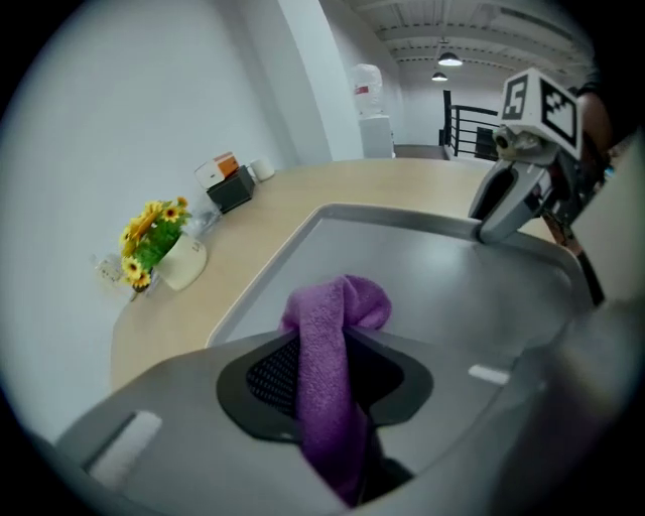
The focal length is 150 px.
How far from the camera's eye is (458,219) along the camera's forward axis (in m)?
0.140

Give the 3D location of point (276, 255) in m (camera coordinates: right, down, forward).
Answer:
(-0.057, 0.001, 0.180)

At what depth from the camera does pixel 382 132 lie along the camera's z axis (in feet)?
3.451

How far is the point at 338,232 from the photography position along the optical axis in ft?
0.660

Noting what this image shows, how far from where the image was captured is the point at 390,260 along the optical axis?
15.1 cm

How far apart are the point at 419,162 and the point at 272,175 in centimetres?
55.8

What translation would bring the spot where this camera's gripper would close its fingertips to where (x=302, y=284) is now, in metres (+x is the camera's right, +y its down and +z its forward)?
(-0.030, -0.021, 0.050)

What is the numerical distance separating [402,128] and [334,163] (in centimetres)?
425.5

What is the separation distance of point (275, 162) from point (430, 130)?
427.1cm

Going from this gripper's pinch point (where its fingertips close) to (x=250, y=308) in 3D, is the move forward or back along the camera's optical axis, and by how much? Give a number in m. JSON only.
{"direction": "forward", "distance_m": 0.043}

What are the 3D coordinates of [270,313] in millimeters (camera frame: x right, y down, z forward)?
(-54, 61, 146)

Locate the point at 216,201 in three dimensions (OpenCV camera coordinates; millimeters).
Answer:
(-345, -175, 416)

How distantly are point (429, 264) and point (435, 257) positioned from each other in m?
0.012

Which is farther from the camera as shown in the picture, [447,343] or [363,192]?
[363,192]

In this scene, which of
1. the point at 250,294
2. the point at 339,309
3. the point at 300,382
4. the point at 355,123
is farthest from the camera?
the point at 355,123

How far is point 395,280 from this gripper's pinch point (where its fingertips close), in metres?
0.072

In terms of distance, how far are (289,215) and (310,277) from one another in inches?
7.52

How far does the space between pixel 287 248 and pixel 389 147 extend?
149.3cm

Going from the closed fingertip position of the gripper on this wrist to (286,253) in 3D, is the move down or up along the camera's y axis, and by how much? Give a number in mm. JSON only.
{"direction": "up", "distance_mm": 55}

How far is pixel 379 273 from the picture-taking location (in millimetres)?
145

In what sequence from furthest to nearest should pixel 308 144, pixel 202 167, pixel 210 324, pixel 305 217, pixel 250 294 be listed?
pixel 308 144
pixel 202 167
pixel 305 217
pixel 210 324
pixel 250 294

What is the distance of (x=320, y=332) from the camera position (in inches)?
3.19

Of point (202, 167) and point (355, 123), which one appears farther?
point (355, 123)

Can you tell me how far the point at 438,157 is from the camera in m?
2.193

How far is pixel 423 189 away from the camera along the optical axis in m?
0.249

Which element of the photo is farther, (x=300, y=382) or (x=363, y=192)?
(x=363, y=192)

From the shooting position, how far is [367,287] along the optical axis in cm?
11.8
